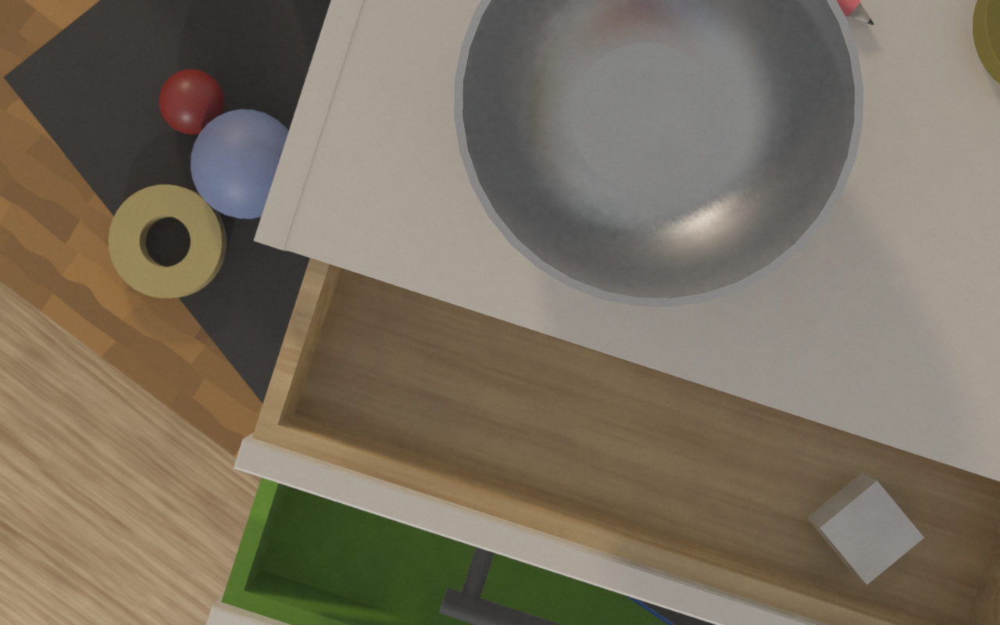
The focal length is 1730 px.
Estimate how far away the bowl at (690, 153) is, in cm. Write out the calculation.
Physical size ≈ 13.7 cm
Opposite edges: (460, 153), (856, 153)
Size in the image = 856 - 460 = 396 px
Depth = focal length · physical size / size in the image = 1730 · 13.7 / 396 = 59.9 cm
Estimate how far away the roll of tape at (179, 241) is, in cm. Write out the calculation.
Physical size ≈ 7.3 cm
Opposite edges: (108, 241), (226, 241)
Size in the image = 226 - 108 = 118 px
Depth = focal length · physical size / size in the image = 1730 · 7.3 / 118 = 107.0 cm
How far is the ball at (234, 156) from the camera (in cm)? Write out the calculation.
Physical size ≈ 6.3 cm
Opposite edges: (218, 210), (250, 110)
Size in the image = √((250 - 218)² + (210 - 110)²) = 105 px
Depth = focal length · physical size / size in the image = 1730 · 6.3 / 105 = 103.8 cm
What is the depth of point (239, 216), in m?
1.055
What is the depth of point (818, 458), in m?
0.742
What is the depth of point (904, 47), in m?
0.657
